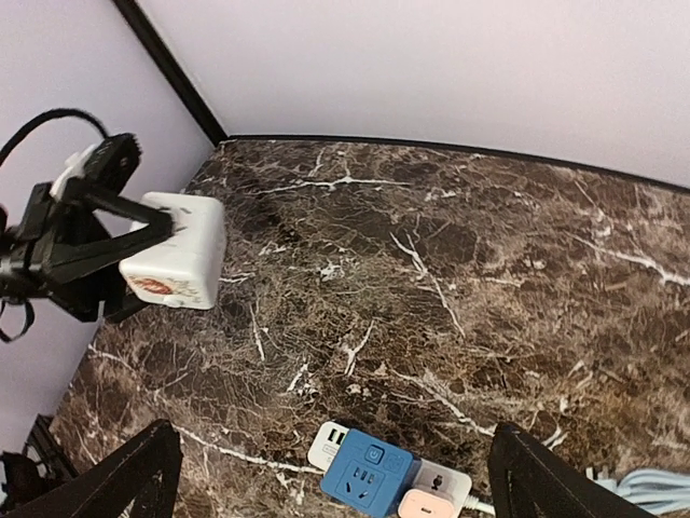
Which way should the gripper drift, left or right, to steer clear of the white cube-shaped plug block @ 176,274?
right
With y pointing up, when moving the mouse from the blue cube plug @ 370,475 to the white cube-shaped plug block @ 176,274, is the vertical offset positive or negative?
positive
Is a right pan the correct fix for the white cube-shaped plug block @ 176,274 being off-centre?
no
